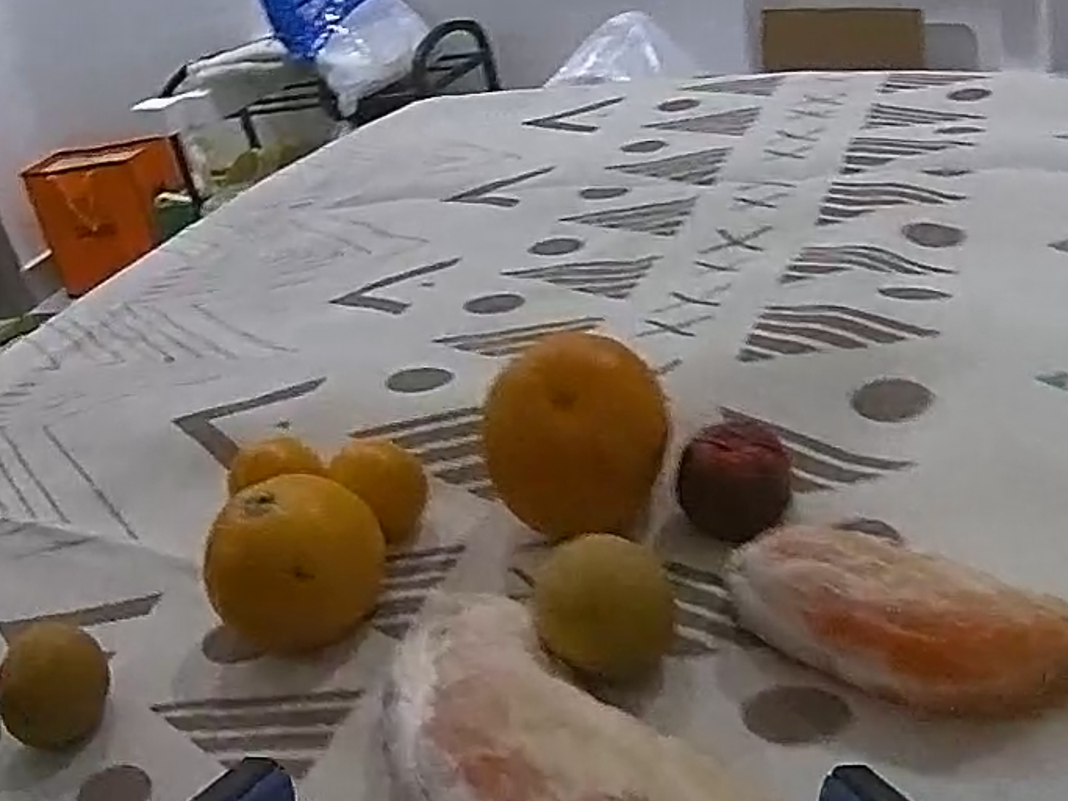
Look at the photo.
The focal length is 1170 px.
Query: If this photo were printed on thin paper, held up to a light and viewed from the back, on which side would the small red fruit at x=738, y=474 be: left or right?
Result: left
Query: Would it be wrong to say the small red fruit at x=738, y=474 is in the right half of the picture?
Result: no
